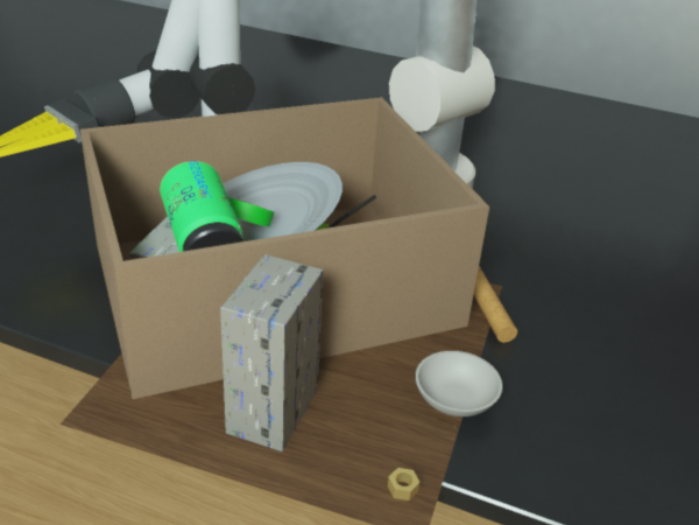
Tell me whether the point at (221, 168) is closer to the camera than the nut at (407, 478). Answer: no
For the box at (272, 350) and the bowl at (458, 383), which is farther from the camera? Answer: bowl
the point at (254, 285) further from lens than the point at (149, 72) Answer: no
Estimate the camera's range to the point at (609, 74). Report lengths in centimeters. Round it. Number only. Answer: 155
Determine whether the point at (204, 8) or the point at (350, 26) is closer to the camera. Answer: point at (204, 8)
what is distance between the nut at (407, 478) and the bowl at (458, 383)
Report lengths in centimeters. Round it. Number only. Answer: 15
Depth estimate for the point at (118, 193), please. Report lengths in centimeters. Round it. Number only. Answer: 102
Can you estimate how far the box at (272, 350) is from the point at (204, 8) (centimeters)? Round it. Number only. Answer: 51
